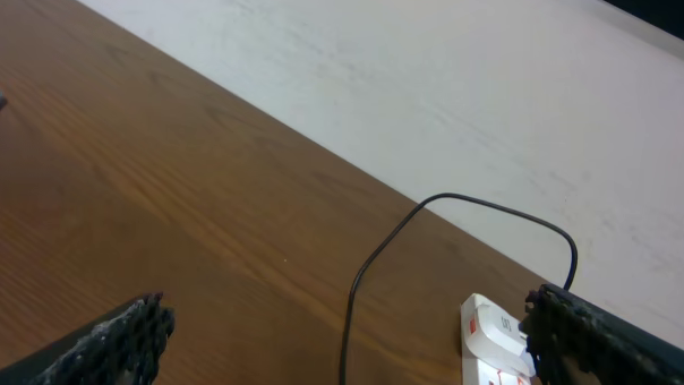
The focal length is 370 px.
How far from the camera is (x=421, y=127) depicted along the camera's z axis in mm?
592

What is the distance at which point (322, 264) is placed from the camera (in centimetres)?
38.7

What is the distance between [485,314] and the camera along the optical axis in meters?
0.35

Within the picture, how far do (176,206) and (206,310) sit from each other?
5.02 inches

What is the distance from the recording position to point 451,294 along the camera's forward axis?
0.44 meters

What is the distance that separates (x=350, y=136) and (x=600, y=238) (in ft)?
1.41

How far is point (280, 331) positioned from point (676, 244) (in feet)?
1.99

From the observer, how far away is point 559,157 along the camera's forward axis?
1.813 ft

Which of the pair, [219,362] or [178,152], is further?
[178,152]

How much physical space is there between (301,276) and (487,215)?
0.38m

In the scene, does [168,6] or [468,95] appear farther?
[168,6]

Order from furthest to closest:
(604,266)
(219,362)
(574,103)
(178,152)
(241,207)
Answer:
1. (604,266)
2. (574,103)
3. (178,152)
4. (241,207)
5. (219,362)

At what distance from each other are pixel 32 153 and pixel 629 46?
2.310 ft

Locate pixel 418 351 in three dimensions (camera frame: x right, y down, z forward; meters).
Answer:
(0.071, 0.148, 0.343)

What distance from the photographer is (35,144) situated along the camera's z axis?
35.3 centimetres

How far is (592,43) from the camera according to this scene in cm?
49.2

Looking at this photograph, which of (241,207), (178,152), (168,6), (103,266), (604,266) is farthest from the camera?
(168,6)

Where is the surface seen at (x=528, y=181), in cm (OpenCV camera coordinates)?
(29.3, -1.7, 57.7)

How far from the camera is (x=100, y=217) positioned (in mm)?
313

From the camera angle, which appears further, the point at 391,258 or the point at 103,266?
the point at 391,258

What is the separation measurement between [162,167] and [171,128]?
0.10 metres

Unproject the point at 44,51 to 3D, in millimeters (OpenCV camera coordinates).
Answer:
(-422, -200, 511)

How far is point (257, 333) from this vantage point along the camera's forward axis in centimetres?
28.6
